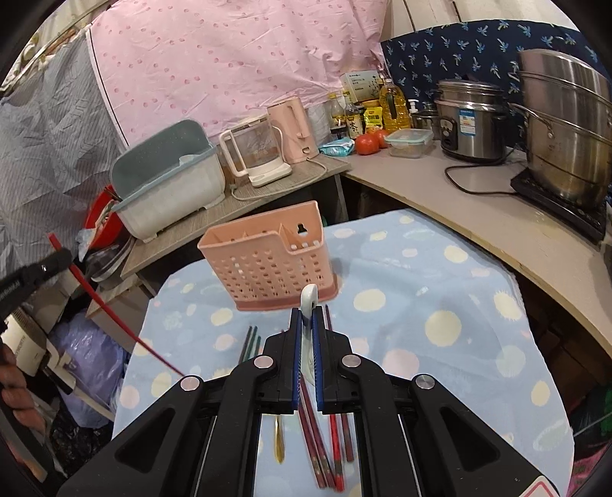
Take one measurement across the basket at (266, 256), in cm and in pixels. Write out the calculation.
True size ~ 15.8 cm
Edges: (255, 215), (278, 309)
Size in pixels = sqrt((278 - 255)**2 + (309 - 215)**2) = 97 px
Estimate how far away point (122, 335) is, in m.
0.718
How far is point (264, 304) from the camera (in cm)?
39.4
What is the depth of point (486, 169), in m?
0.520
